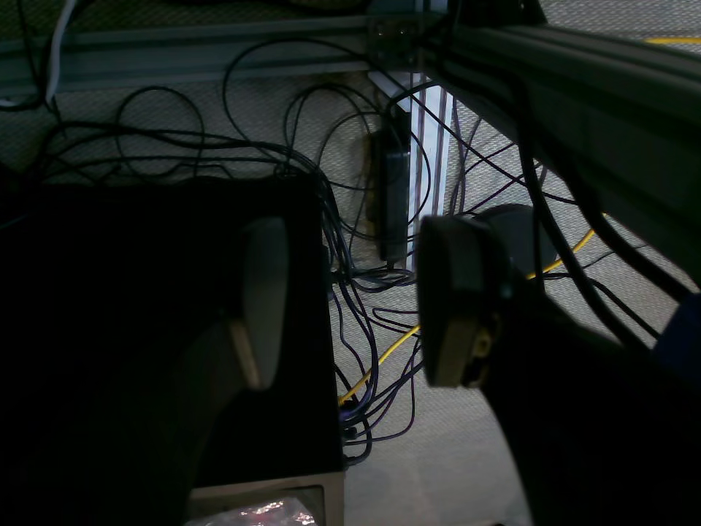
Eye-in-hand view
[request] Estimate the distance that separates point (653, 189) and point (239, 40). Measure in mm.
[reply] 491 mm
[request] Work out which of point (231, 124) and point (624, 210) is closer to the camera.
[reply] point (624, 210)
[request] What's the depth of point (618, 213) in this frame (mm)?
[reply] 188 mm
[request] Which one is closer up, point (653, 189) or point (239, 40)?
[reply] point (653, 189)
[request] I want to know how far point (98, 134) is from the camera. Measure in mm.
[reply] 592 mm
[request] What's the camera's distance to point (373, 187) (mm)?
[reply] 660 mm
[request] Point (231, 124) from point (373, 187), distance (mm)?
[reply] 239 mm
